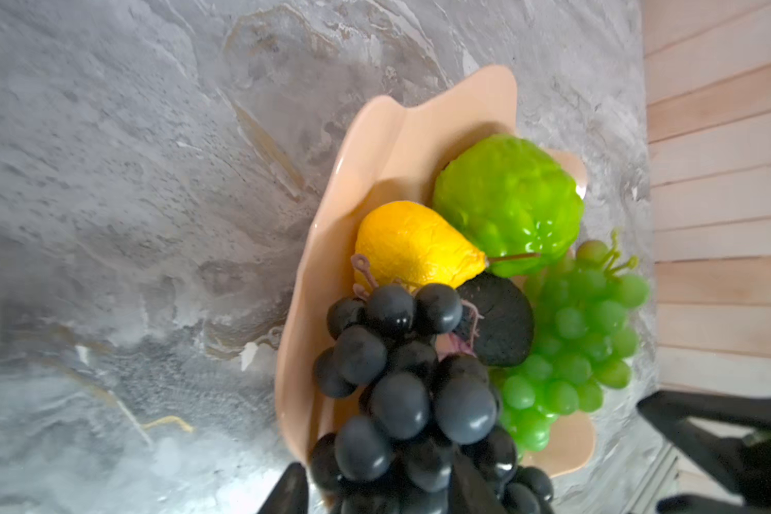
fingertip-to-bumpy green ball distance: 130 mm.
fingertip-to-small yellow plastic fruit distance: 86 mm.
fingertip-to-dark pebbled avocado distance: 130 mm.
